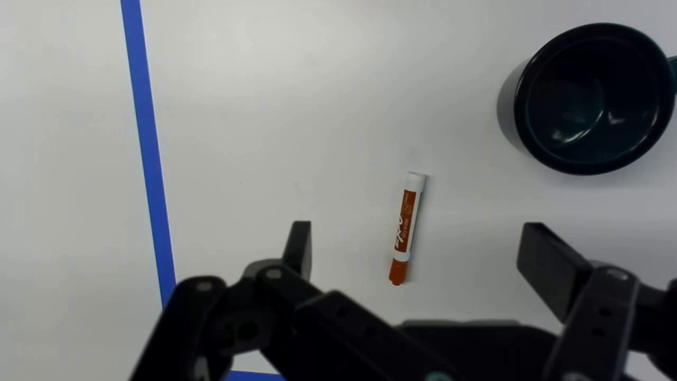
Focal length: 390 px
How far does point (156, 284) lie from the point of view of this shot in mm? 491 millimetres
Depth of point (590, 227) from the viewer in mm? 371 millimetres
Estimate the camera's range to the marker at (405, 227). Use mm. 393 millimetres
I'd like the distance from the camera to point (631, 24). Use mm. 331 millimetres
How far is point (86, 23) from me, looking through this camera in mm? 438 millimetres
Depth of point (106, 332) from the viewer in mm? 524 millimetres
